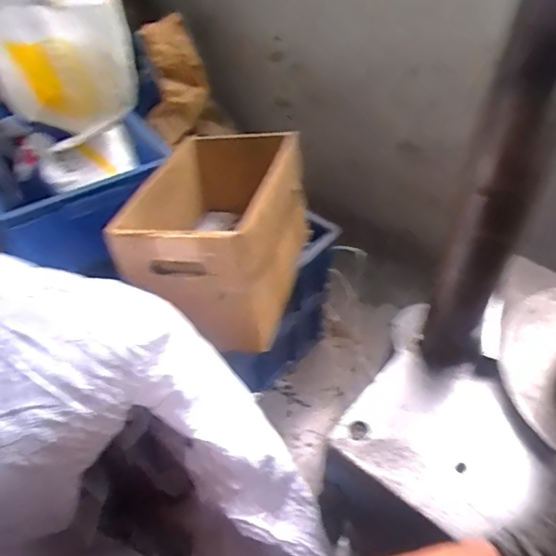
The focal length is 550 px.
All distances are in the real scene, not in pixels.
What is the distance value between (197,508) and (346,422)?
0.318 m

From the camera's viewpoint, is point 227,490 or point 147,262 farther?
point 147,262

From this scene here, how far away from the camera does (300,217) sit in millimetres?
917

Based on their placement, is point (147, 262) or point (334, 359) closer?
point (147, 262)

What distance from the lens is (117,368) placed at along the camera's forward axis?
464 mm

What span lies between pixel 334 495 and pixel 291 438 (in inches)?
16.03

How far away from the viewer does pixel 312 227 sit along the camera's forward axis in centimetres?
102.7

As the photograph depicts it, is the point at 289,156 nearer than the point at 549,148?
No

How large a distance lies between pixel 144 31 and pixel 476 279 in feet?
3.035

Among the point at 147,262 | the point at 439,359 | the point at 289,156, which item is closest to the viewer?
the point at 439,359

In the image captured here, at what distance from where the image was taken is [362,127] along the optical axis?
5.183ft

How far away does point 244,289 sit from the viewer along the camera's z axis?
74.4 centimetres

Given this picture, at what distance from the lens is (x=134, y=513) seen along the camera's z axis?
2.287 feet

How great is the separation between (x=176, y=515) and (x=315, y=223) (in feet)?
1.793

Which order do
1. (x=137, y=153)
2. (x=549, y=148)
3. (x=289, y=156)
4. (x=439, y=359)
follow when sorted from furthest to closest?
(x=137, y=153) > (x=289, y=156) > (x=439, y=359) > (x=549, y=148)

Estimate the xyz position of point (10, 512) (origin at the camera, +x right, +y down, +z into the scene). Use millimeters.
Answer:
(-231, 202, 477)

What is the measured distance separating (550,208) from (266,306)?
2.029ft

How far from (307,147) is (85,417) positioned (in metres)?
1.246

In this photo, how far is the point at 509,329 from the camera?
62.0 centimetres

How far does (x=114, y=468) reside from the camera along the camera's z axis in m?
0.555

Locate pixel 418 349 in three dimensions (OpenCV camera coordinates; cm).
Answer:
(16.0, 8.2, 63.0)

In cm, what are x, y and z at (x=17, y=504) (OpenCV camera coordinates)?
(-22.4, 19.5, 47.5)

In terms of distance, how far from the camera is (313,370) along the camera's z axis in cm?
114.7
